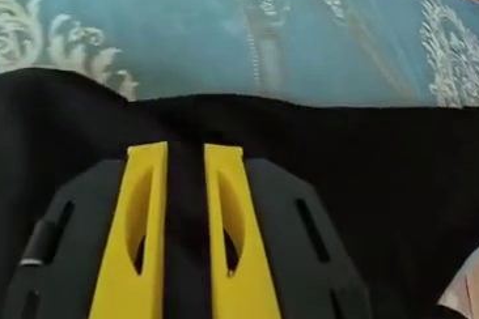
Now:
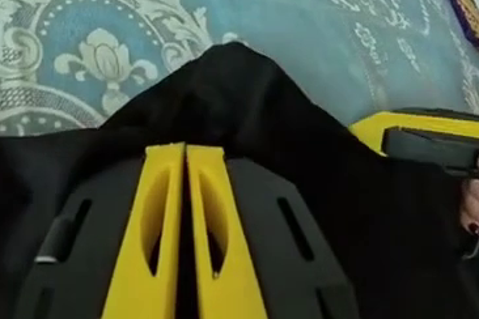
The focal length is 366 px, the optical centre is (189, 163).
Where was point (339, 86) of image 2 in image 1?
[202, 47]
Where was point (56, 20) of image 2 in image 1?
out of view
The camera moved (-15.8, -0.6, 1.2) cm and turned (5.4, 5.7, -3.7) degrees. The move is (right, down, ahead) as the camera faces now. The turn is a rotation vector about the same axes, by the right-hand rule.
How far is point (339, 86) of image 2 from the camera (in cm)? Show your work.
Same point in image 1: (202, 47)
Lens distortion: too large to triangulate
Depth ~ 32.2 cm
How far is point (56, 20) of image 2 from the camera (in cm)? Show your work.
Same point in image 1: out of view, so can't triangulate
Depth ~ 20.1 cm
